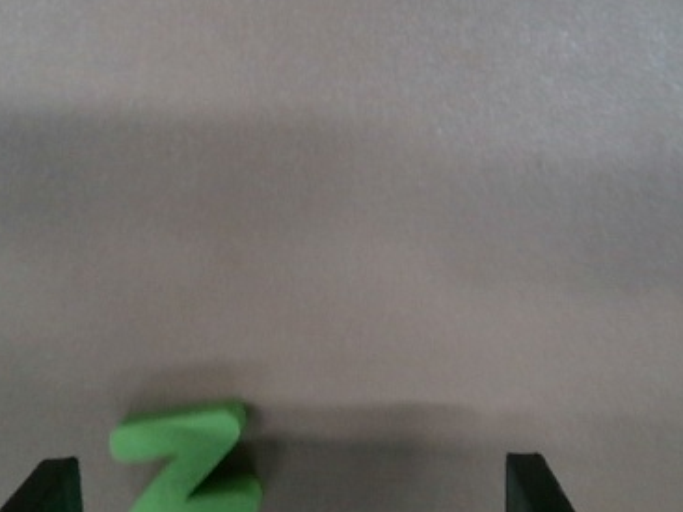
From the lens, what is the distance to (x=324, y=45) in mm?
162

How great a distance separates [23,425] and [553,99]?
5.94 inches

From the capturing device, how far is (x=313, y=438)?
181 mm

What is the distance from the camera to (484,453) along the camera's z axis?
18.1 centimetres

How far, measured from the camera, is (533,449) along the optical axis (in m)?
0.181

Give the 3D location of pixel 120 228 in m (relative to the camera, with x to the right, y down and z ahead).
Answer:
(-0.053, -0.007, 0.171)

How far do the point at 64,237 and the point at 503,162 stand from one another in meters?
0.105

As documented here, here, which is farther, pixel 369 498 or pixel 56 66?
pixel 369 498

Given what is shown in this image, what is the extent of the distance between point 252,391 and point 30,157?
7.7cm

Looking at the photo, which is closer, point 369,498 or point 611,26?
point 611,26

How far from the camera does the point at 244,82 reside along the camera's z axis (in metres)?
0.164

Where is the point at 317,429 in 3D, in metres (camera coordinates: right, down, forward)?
(-0.006, 0.042, 0.181)

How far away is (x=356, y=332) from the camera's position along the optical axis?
0.576ft

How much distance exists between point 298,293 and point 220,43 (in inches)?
2.41

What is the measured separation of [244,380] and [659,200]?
0.108 metres

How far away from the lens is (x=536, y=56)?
0.534 ft

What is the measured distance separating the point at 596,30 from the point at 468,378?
8.7 centimetres

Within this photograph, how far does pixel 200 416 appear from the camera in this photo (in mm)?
173

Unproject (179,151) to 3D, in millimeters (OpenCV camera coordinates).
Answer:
(-38, -24, 167)

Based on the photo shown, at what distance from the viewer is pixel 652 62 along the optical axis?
6.41 inches
